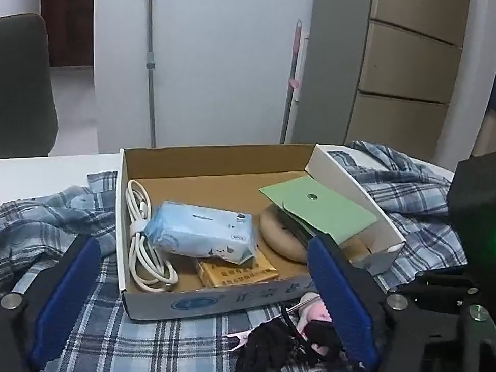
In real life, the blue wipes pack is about eighty-one millimetres long.
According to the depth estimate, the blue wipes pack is two hundred twenty-two millimetres from the camera.
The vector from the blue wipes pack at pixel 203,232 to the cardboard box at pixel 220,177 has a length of one hundred forty-nine millimetres.
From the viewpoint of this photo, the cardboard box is three hundred sixty-seven millimetres away.
